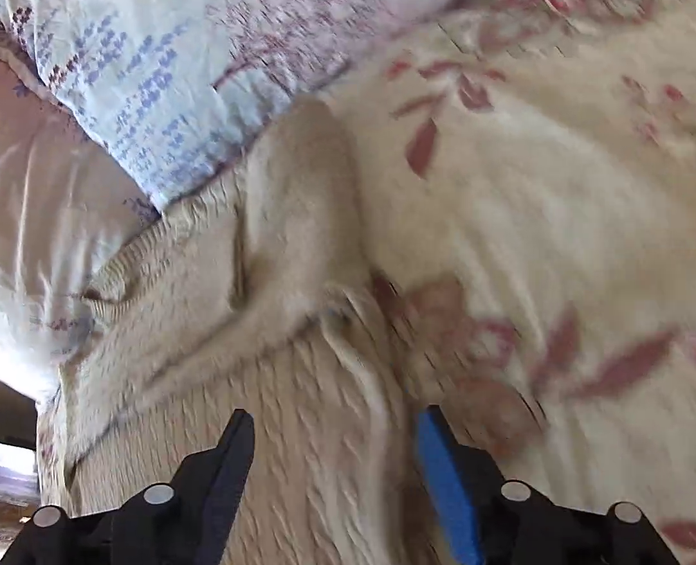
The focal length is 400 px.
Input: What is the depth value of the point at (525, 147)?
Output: 0.148 metres
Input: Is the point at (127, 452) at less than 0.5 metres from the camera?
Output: yes
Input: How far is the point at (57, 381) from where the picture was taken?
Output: 0.452 metres
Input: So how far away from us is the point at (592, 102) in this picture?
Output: 0.131 metres
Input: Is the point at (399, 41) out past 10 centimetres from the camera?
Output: yes
